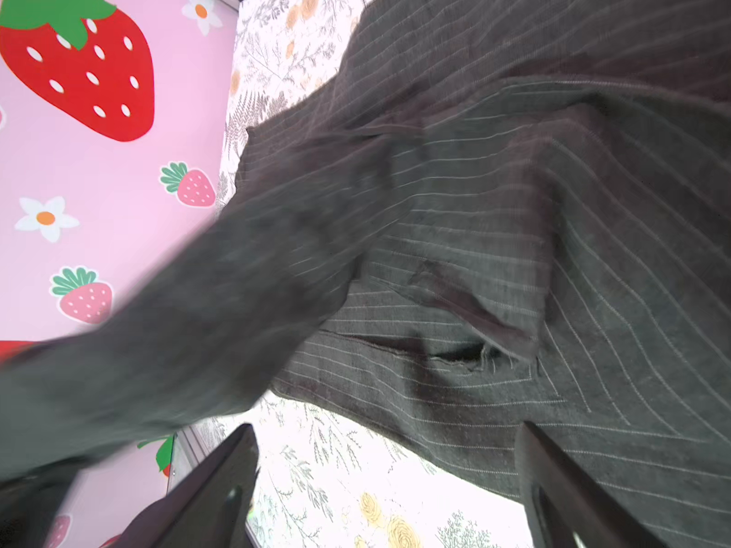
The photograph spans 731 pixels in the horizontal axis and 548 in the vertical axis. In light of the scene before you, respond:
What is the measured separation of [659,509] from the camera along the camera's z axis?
0.420 ft

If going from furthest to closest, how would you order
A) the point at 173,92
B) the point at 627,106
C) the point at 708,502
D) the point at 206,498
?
1. the point at 173,92
2. the point at 627,106
3. the point at 708,502
4. the point at 206,498

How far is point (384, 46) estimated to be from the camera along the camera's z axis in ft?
0.829

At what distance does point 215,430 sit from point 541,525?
569 millimetres

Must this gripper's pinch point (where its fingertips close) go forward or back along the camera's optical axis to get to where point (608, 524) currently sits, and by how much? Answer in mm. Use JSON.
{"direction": "back", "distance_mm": 39}

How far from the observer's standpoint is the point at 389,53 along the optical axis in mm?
249

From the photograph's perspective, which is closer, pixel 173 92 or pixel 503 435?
pixel 503 435

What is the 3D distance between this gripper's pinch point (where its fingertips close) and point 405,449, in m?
0.178

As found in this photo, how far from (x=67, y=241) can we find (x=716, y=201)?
0.719 m

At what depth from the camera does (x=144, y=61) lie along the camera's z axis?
0.515m

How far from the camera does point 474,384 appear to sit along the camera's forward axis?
20.4cm

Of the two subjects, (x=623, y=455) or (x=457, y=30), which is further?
(x=457, y=30)

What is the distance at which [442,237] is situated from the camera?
0.675ft

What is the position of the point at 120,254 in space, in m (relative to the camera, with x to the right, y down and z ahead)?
(-0.413, -0.032, 0.554)

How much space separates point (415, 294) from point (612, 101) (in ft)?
0.518

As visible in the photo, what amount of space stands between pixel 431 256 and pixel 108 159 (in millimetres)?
564

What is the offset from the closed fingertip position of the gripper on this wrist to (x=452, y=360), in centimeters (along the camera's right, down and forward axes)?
(5.6, 0.8, 11.7)

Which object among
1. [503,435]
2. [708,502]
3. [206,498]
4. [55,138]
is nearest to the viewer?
[206,498]

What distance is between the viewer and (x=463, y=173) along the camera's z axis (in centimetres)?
19.7

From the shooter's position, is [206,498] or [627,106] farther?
[627,106]

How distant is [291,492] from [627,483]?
0.341m

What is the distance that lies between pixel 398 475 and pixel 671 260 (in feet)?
0.759

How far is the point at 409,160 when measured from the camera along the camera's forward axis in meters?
0.207

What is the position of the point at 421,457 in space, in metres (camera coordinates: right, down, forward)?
(0.045, 0.133, 0.238)

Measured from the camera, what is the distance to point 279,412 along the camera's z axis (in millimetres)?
392

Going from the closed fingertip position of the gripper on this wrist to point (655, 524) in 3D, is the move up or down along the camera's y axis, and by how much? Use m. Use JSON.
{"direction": "down", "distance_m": 0.056}

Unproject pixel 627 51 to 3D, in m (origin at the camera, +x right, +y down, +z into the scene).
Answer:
(0.132, -0.104, 0.143)
